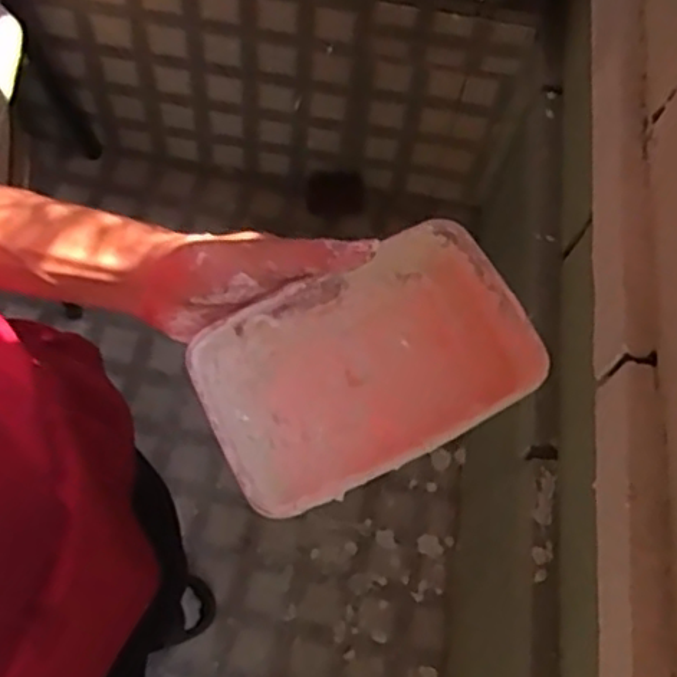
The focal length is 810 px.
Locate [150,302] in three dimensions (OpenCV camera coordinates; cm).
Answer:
(-10.4, -2.0, 45.1)

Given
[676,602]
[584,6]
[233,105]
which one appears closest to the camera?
[676,602]

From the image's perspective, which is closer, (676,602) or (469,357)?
(469,357)

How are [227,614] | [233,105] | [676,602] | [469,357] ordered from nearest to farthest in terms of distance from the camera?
[469,357], [676,602], [227,614], [233,105]

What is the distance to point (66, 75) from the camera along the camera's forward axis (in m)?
1.530

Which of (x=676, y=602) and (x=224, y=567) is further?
(x=224, y=567)

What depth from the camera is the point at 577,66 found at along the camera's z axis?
118.2 cm

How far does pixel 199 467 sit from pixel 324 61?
774 mm

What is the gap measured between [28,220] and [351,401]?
7.92 inches

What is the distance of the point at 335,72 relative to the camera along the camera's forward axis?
1.479m

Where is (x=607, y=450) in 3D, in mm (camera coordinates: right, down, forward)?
(262, 109, 776)

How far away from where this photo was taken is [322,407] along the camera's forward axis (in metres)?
0.451

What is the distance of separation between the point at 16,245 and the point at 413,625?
117.6 centimetres

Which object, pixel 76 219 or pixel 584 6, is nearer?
pixel 76 219

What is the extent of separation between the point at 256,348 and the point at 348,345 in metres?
0.052

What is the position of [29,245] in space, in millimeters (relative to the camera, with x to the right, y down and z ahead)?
(-168, -50, 446)

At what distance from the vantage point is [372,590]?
145.0 cm

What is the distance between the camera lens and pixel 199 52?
4.825ft

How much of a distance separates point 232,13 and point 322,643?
109.0 centimetres

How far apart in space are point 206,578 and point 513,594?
1.803 feet

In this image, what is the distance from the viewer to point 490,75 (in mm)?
1439

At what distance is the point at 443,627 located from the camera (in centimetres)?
143.4

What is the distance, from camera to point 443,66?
1.421 meters
